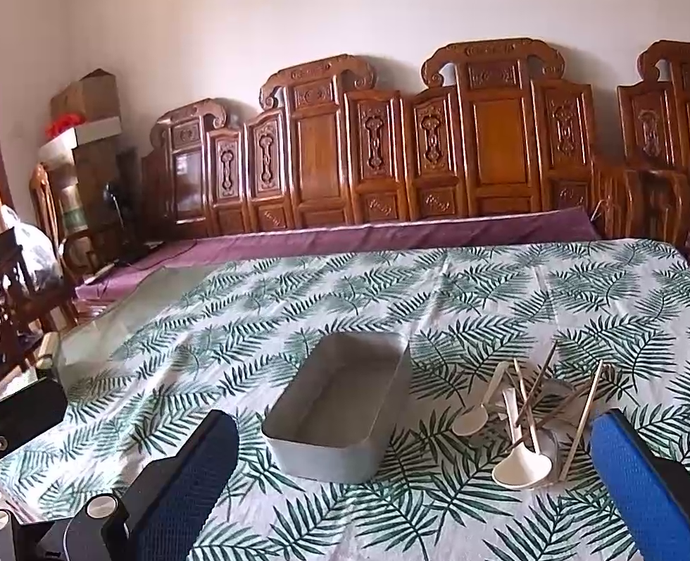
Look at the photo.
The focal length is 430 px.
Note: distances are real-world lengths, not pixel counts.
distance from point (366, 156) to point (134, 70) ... 145 cm
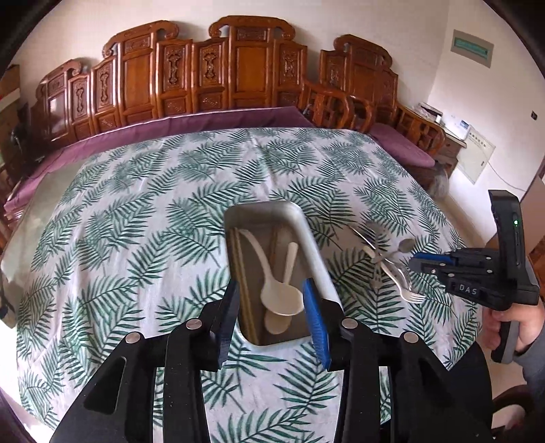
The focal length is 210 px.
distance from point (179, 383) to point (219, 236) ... 30 cm
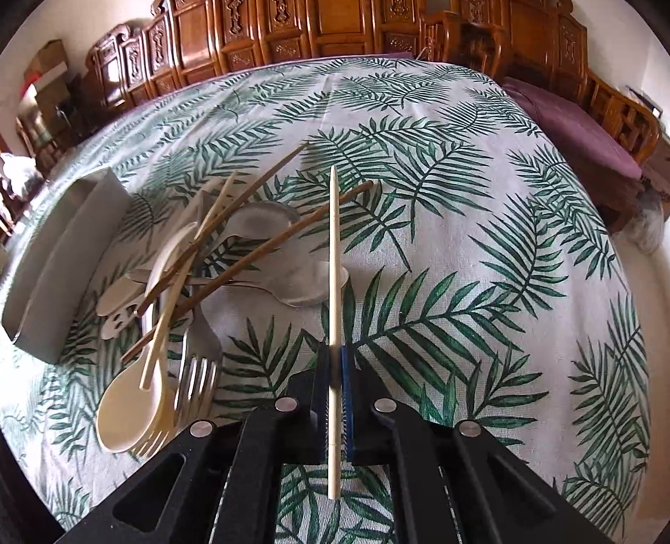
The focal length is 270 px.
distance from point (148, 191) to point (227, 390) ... 25 cm
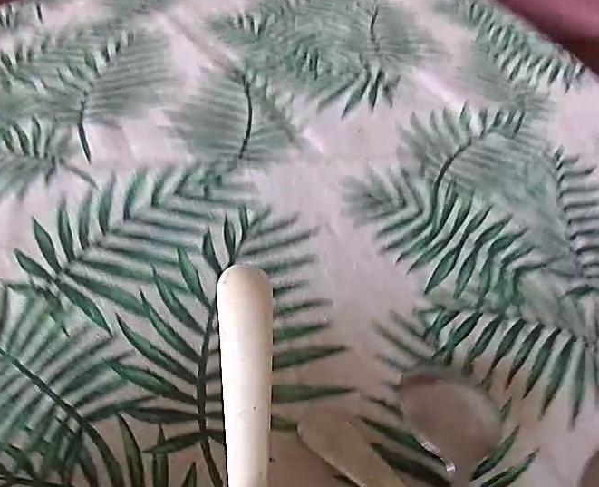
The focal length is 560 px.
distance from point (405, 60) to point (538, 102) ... 10 cm
